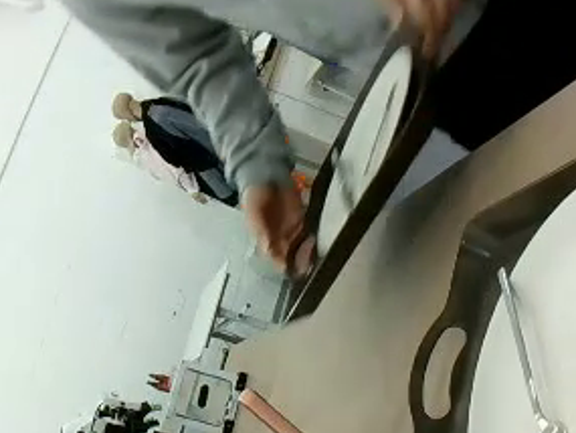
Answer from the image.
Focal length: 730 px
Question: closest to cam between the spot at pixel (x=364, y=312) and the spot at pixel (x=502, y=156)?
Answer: spot at pixel (x=502, y=156)

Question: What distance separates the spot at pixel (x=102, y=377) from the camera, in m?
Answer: 4.91

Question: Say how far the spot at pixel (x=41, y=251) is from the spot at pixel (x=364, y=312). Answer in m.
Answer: 4.30

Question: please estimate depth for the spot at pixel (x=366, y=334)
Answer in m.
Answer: 0.93

